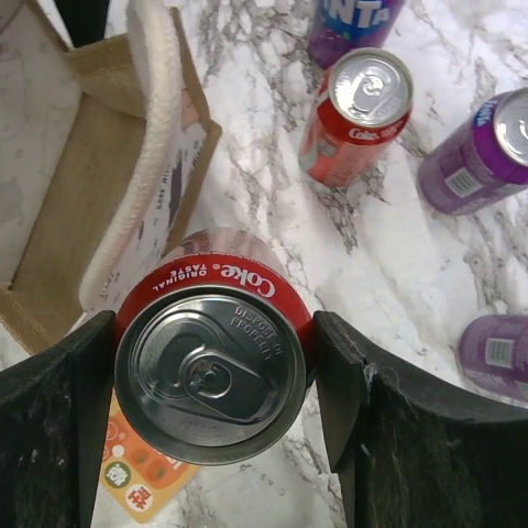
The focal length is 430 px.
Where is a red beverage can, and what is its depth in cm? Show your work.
Pixel: (215, 358)
Edge pixels: (137, 432), (287, 281)
Size in pixels = √((287 - 137)² + (432 - 281)²) = 213 px
Physical size ≈ 6.1 cm
Distance from the camera = focal length × physical size / size in pixels = 430 × 6.1 / 213 = 12.3 cm
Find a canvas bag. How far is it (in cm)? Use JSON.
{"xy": [111, 160], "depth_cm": 39.0}
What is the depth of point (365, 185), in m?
0.384
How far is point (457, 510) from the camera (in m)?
0.061
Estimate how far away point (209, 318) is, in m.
0.119
